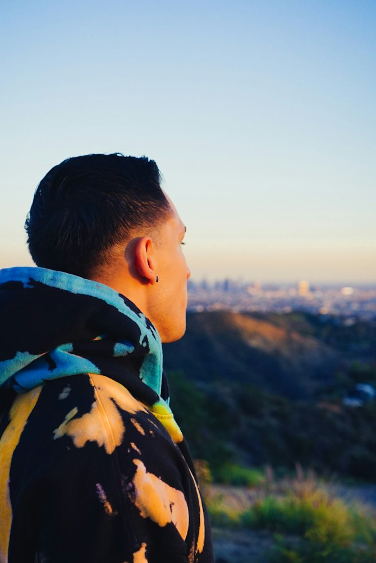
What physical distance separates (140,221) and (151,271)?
0.13m

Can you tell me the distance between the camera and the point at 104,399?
46.4 inches

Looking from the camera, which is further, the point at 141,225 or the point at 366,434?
the point at 366,434

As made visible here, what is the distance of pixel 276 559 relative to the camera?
5621mm

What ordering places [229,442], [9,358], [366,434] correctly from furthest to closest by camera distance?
[366,434] > [229,442] > [9,358]

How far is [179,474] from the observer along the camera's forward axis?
125 cm

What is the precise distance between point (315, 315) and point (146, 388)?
67.6m

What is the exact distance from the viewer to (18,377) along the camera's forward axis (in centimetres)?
130

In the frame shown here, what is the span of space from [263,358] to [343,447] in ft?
71.1

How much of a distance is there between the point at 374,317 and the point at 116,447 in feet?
249

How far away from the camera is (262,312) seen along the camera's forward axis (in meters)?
60.3

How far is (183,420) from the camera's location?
665 inches

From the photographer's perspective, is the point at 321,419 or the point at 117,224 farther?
the point at 321,419

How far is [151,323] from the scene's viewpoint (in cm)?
143

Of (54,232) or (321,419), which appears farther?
(321,419)

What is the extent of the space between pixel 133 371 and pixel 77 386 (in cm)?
22

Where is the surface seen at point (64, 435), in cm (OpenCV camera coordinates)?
(-24, 30, 112)

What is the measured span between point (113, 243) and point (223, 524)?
21.2 ft

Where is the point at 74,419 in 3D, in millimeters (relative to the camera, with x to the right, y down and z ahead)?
(-221, 269, 1137)

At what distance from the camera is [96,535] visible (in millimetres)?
1039

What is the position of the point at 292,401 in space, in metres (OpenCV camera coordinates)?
(5.37, 6.23, 30.56)

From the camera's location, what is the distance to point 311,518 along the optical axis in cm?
664

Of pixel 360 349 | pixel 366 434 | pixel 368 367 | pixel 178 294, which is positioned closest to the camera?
pixel 178 294
